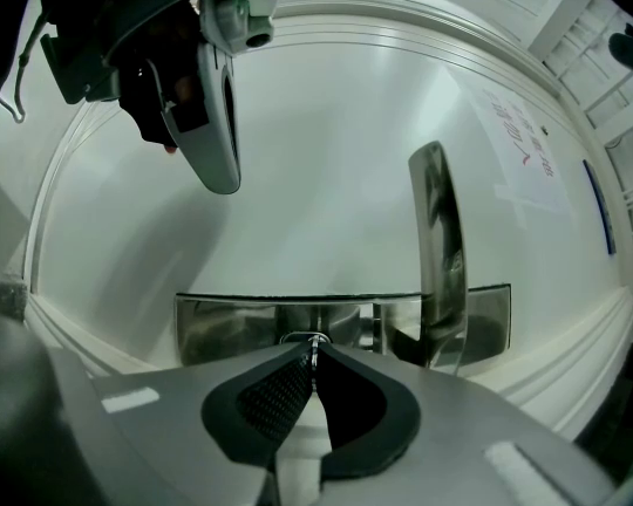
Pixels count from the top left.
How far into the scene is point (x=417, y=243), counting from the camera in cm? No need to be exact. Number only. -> 14
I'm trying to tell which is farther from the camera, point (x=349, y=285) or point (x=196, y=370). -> point (x=349, y=285)
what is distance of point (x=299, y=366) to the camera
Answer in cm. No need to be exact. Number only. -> 8
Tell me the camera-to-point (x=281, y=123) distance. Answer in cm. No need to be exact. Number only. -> 17
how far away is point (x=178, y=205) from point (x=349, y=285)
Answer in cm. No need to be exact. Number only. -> 19
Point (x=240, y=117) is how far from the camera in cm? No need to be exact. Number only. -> 18
